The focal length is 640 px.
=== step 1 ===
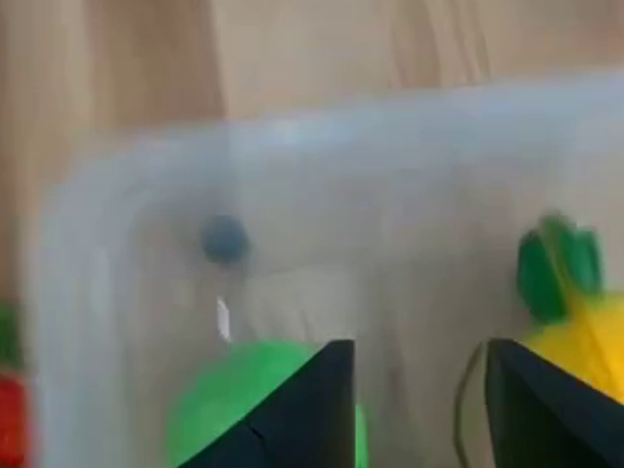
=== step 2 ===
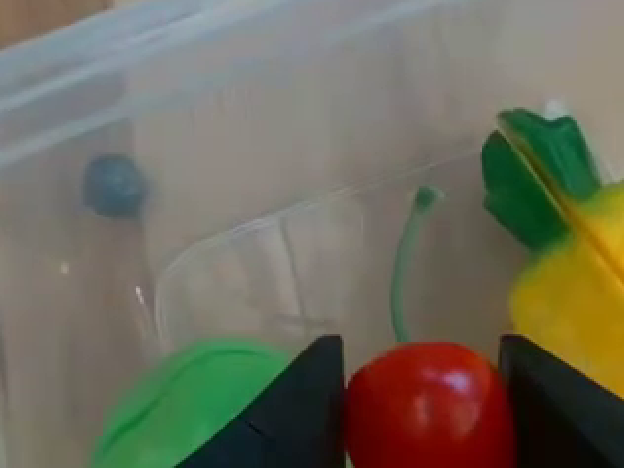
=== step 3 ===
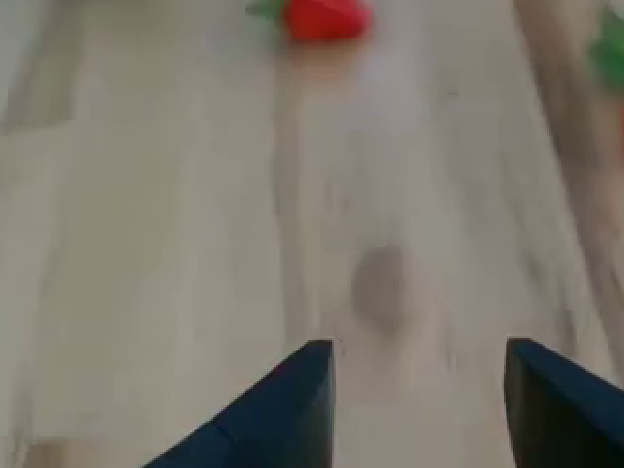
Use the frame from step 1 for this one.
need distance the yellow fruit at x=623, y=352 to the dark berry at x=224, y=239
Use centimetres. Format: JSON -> {"result_cm": 11.7}
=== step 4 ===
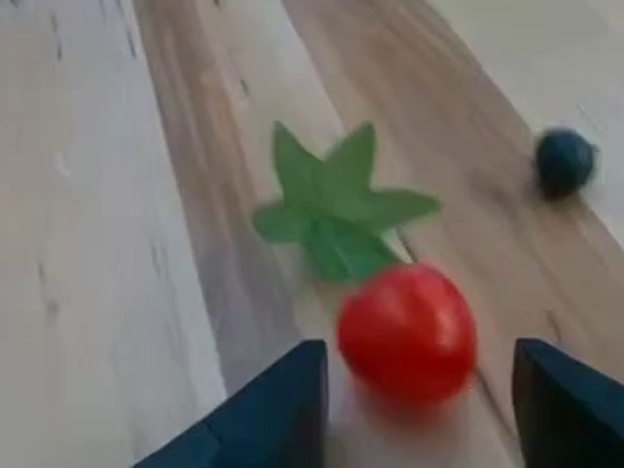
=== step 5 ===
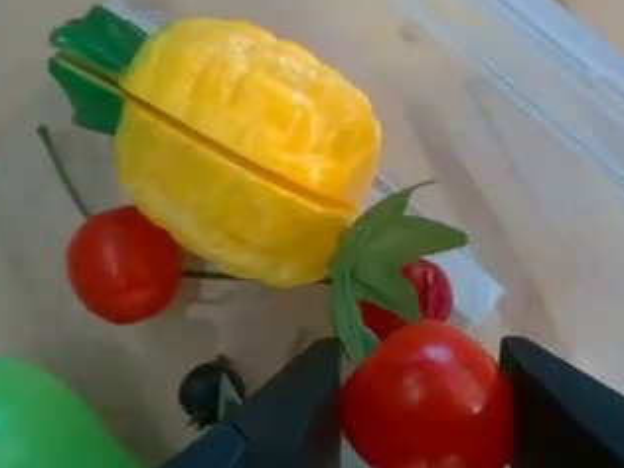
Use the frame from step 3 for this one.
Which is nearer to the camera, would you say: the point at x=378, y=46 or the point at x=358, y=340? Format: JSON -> {"result": "point at x=358, y=340"}
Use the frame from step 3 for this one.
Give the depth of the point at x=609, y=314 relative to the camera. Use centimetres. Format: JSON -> {"result_cm": 18.7}
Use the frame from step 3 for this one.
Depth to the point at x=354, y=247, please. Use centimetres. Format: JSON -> {"result_cm": 21.4}
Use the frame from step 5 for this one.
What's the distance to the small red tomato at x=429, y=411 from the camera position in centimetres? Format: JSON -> {"result_cm": 8.6}
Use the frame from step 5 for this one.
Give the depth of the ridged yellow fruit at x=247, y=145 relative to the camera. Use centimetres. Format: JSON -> {"result_cm": 12.0}
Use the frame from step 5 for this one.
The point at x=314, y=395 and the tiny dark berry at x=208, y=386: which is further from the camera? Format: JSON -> {"result": "tiny dark berry at x=208, y=386"}
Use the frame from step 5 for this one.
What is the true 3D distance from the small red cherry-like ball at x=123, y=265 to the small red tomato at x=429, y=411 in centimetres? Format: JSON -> {"result_cm": 7.7}
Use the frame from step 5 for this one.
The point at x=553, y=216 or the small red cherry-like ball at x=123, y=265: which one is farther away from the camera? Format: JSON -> {"result": "point at x=553, y=216"}
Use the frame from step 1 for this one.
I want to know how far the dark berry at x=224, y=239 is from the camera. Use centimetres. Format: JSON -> {"result_cm": 19.9}
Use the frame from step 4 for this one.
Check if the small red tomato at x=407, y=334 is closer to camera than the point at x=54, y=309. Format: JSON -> {"result": true}
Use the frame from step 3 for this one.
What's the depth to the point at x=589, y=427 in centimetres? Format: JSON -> {"result_cm": 7.0}
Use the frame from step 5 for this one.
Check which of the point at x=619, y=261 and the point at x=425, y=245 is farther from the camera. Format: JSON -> {"result": "point at x=619, y=261"}
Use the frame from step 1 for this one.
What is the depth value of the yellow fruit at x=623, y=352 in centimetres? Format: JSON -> {"result_cm": 13.8}
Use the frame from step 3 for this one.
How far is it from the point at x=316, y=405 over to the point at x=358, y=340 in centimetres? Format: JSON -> {"result_cm": 11.5}
